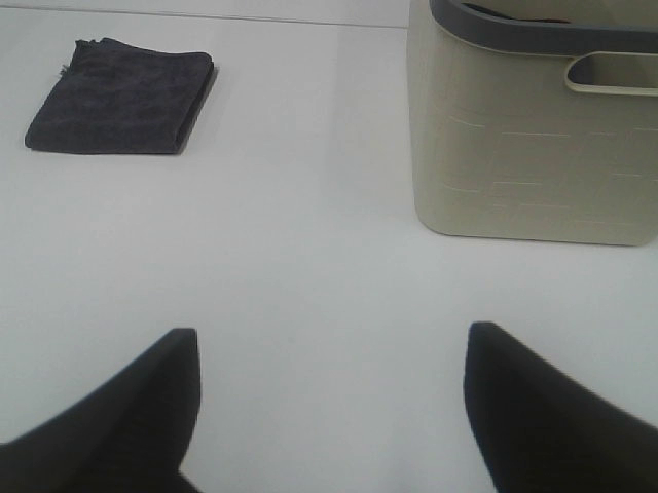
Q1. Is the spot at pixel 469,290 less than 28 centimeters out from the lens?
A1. no

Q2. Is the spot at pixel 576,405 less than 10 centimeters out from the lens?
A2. yes

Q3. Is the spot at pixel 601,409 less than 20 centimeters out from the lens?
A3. yes

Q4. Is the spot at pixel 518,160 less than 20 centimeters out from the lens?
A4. no

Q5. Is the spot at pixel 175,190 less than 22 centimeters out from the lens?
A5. no

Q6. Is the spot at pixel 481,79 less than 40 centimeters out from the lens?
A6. yes

